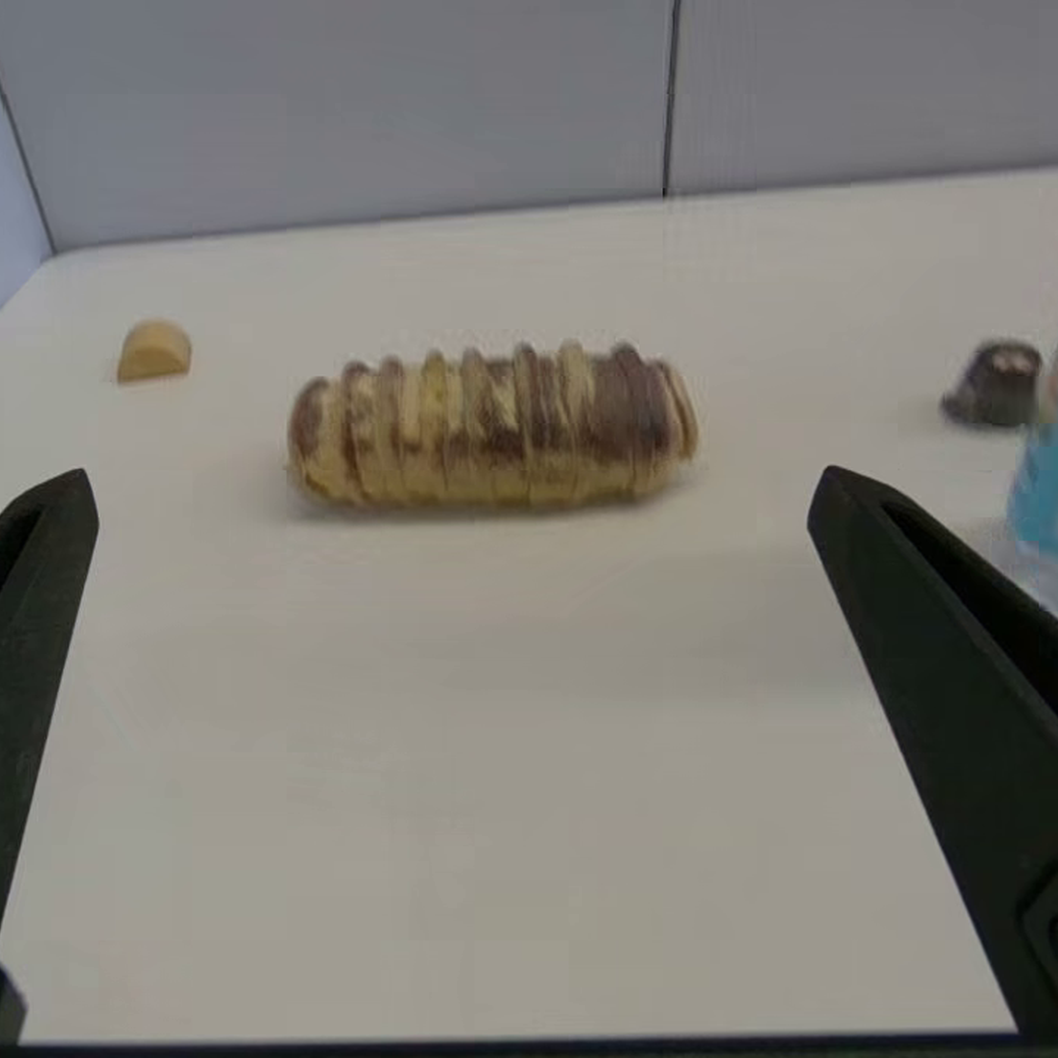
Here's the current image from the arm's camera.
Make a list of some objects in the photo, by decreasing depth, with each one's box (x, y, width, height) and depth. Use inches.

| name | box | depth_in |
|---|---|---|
| small tan wooden block | [118, 320, 73, 62] | 18.6 |
| small dark brown object | [940, 339, 102, 89] | 13.9 |
| brown ridged cylindrical object | [288, 342, 410, 165] | 13.4 |

